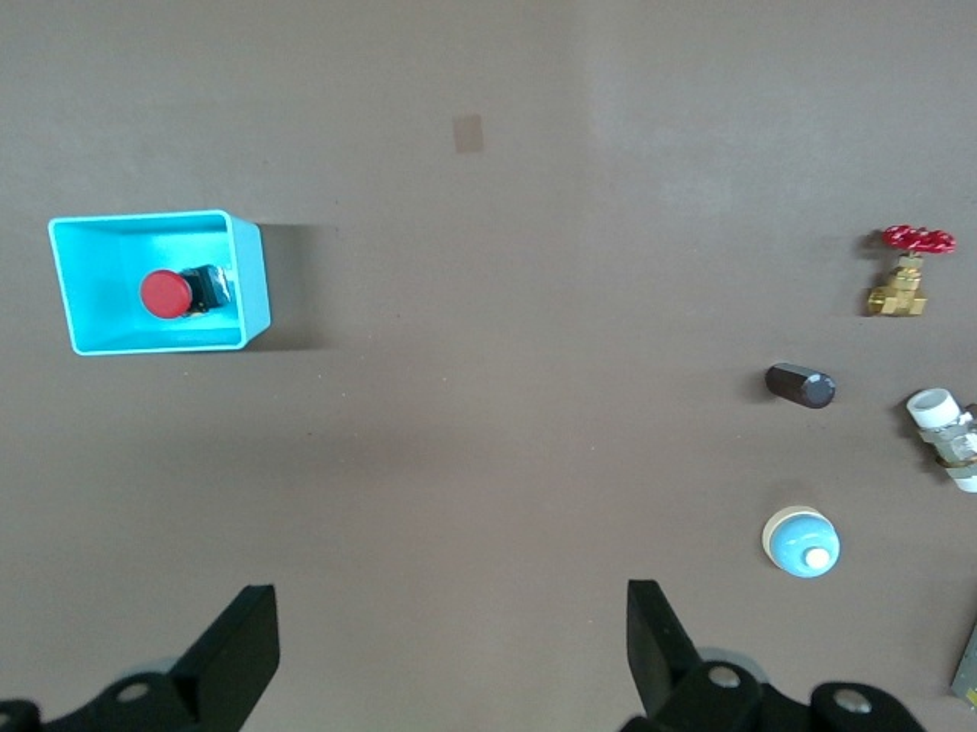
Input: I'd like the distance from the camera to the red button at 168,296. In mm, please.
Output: 455 millimeters
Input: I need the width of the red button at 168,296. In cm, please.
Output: 3.9 centimeters
